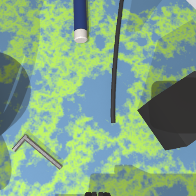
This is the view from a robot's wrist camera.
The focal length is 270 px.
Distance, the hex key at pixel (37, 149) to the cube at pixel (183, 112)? About 12.2 cm
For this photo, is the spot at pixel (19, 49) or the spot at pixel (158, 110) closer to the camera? The spot at pixel (158, 110)
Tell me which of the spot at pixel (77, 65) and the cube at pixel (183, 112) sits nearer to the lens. The cube at pixel (183, 112)
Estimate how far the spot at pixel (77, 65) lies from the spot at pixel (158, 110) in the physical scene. About 8.9 cm
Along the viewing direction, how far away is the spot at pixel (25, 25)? About 25.8 cm
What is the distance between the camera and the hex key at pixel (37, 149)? About 22.6 cm
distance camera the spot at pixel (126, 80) About 25.7 cm
